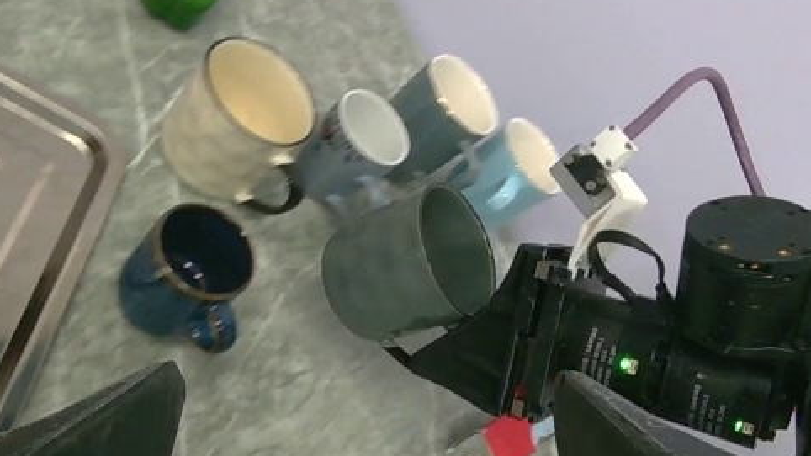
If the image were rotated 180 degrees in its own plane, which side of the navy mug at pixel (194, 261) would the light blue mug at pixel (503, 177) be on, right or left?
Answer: left
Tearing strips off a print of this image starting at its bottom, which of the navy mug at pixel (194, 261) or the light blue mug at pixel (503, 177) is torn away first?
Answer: the navy mug
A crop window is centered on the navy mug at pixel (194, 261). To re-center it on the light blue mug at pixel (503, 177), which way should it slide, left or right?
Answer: right
